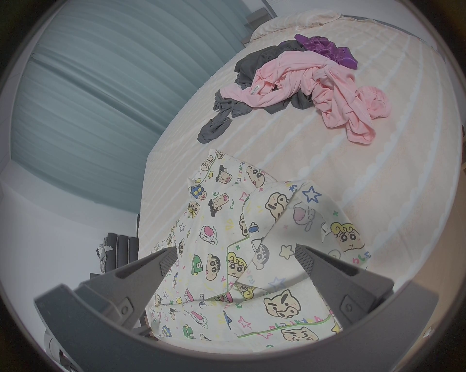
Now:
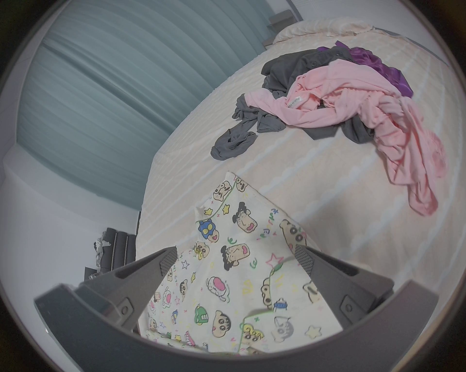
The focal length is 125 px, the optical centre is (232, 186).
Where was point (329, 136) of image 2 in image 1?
[282, 109]
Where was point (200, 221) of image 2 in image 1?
[192, 187]
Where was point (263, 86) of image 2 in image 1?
[236, 81]
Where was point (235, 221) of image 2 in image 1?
[217, 180]
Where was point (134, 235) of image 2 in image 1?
[135, 237]
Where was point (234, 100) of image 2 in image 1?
[214, 95]
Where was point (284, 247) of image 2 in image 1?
[251, 185]
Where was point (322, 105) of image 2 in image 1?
[275, 88]
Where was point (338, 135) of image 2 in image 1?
[288, 107]
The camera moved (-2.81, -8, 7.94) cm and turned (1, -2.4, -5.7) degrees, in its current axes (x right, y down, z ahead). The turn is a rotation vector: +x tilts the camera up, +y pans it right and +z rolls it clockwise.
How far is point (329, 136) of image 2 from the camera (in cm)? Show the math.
Same point in image 1: (282, 109)
Lens distortion: too large to triangulate
Depth by eye ≈ 18.5 cm
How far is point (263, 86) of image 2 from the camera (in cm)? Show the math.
Same point in image 1: (236, 81)
Lens distortion: too large to triangulate
Depth by eye ≈ 31.8 cm
